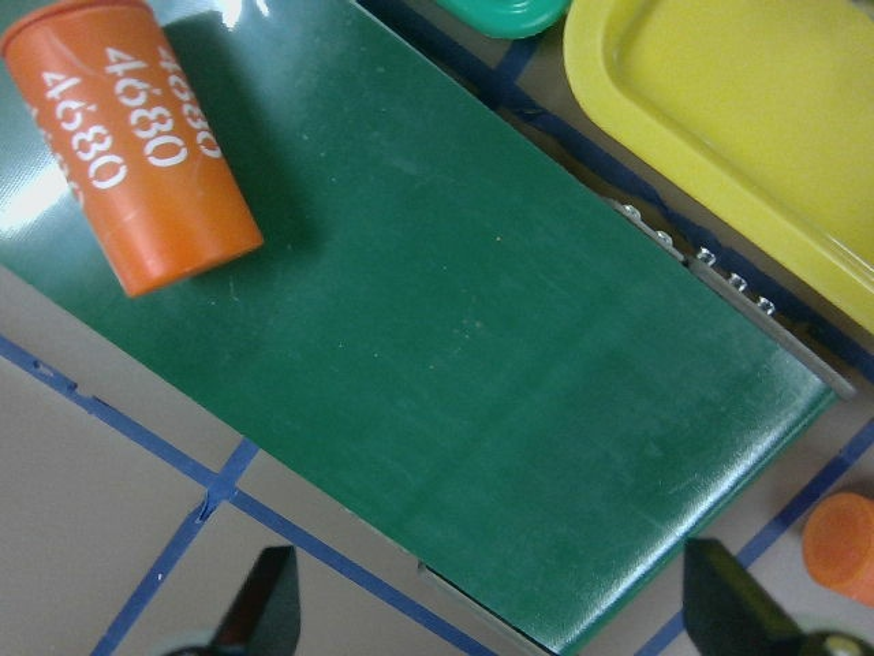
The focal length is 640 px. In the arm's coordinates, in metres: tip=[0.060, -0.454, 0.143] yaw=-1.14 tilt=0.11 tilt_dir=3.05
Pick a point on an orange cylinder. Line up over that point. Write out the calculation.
Orange cylinder: at (99, 75)
Where the gripper would land: (482, 438)
Offset right in the image ≈ -0.109 m
Offset up in the image ≈ 0.126 m
Image right, in the arm's axes = (cos(yaw), sin(yaw)) = (cos(-1.14), sin(-1.14)) = (0.418, -0.909)
Image up, in the arm's axes = (-sin(yaw), cos(yaw)) = (0.909, 0.418)
Move = offset right × image right + offset up × image up = -0.109 × (0.418, -0.909) + 0.126 × (0.909, 0.418) = (0.069, 0.152) m
Target = tip + move = (0.060, -0.454) + (0.069, 0.152) = (0.129, -0.302) m
Length of the move = √(0.069² + 0.152²) = 0.167 m
Lined up before the move (within 0.02 m)? 0.167 ≥ 0.02, so no
